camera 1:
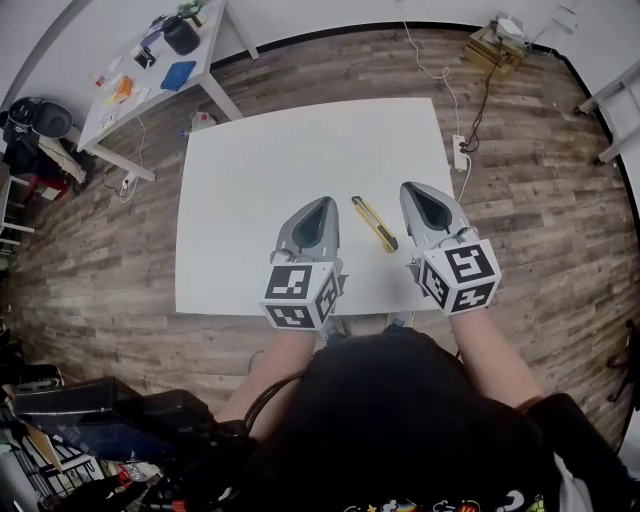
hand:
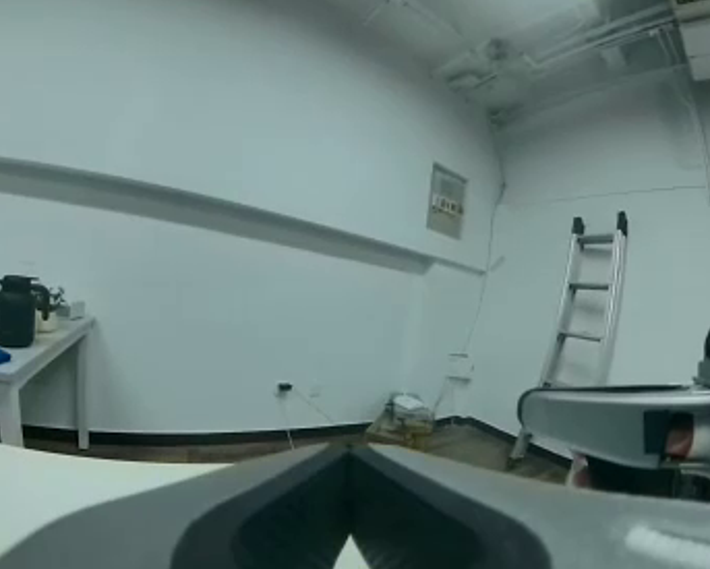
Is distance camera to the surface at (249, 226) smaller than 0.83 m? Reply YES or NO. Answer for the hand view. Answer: NO
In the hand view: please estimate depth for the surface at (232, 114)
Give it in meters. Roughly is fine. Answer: The camera is 1.5 m from the surface at (232, 114).
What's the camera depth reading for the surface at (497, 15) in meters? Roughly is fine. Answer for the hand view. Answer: 1.6 m from the camera.
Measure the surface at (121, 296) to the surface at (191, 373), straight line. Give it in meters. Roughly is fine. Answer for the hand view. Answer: It comes to 0.6 m.
